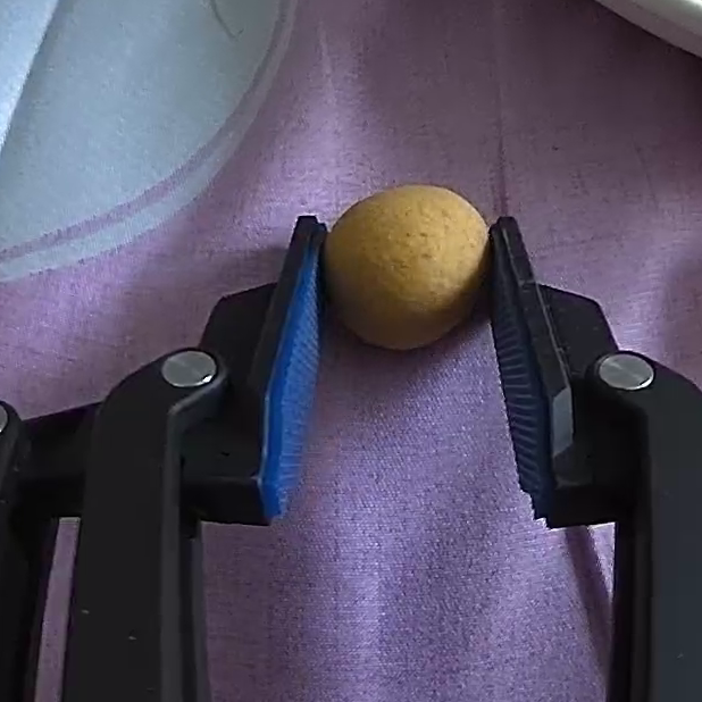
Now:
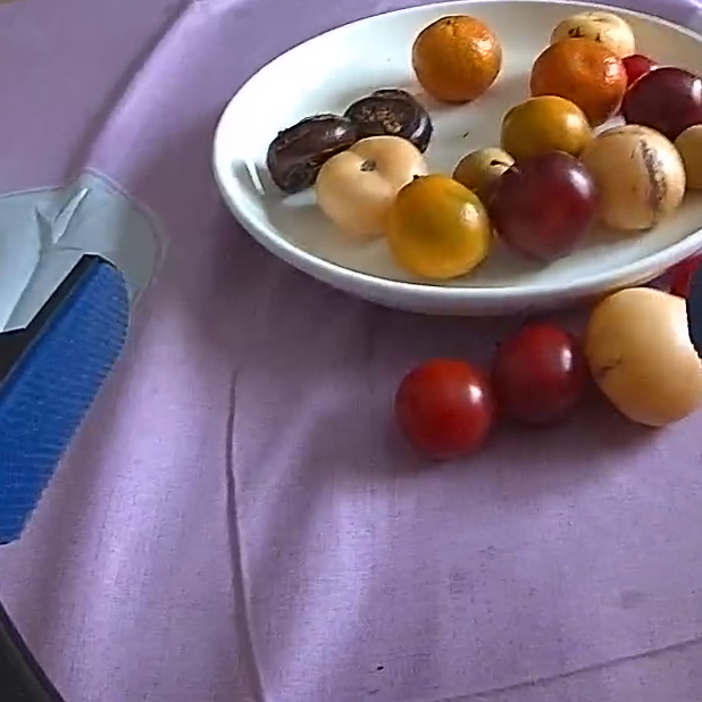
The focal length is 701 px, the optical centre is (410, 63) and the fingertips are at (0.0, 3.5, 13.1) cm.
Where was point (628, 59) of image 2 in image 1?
out of view
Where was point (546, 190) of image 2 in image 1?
out of view
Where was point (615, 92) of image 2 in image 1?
out of view
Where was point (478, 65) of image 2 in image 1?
out of view
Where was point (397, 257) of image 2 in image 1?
out of view
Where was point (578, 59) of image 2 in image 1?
out of view
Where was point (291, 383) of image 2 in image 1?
[605, 181]
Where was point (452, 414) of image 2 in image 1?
out of view
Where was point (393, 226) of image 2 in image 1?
out of view
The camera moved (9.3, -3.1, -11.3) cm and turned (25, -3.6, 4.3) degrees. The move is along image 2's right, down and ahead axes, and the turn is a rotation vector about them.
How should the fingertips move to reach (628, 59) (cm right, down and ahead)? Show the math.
In image 1: out of view, so can't triangulate
Depth by eye ≈ 34.7 cm
Right of the camera ≈ 11.2 cm
Down from the camera ≈ -0.2 cm
Offset = (right, down, depth) − fingertips = (11.2, -0.2, 34.7) − (0.0, 3.5, 13.1) = (11.2, -3.7, 21.6) cm
If I closed now, would that point be between the fingertips? no
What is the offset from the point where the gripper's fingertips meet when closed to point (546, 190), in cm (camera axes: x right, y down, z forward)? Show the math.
In image 1: out of view, so can't triangulate
Depth by eye ≈ 24.3 cm
Right of the camera = (x − centre x) × depth ÷ focal length = (546 − 410) × 24.3 ÷ 701 = 4.7 cm
Down from the camera = (y − centre y) × depth ÷ focal length = (190 − 63) × 24.3 ÷ 701 = 4.4 cm
Offset = (right, down, depth) − fingertips = (4.7, 4.4, 24.3) − (0.0, 3.5, 13.1) = (4.7, 0.9, 11.2) cm
If I closed now, would that point be between the fingertips? no
